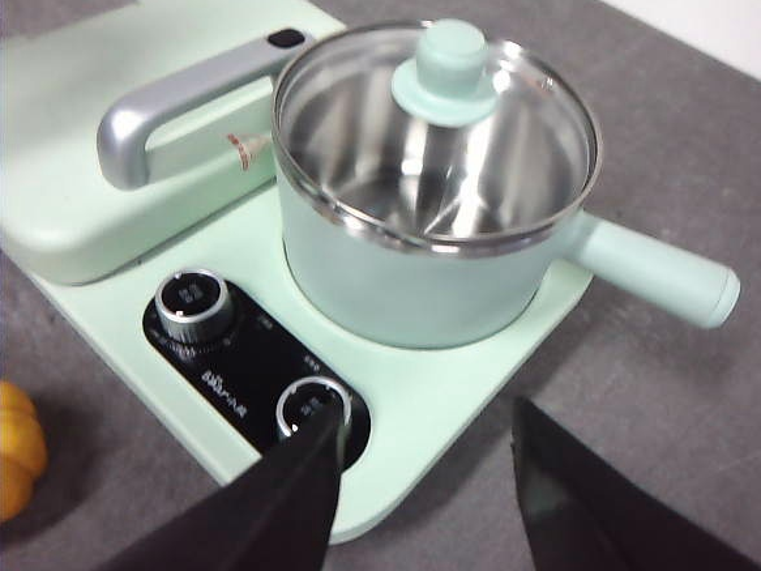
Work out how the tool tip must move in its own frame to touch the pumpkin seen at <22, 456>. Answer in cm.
left by 18.3, down by 10.0, forward by 11.5
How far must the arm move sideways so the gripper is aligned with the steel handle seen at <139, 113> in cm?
left by 13.9
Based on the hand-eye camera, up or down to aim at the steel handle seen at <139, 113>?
up
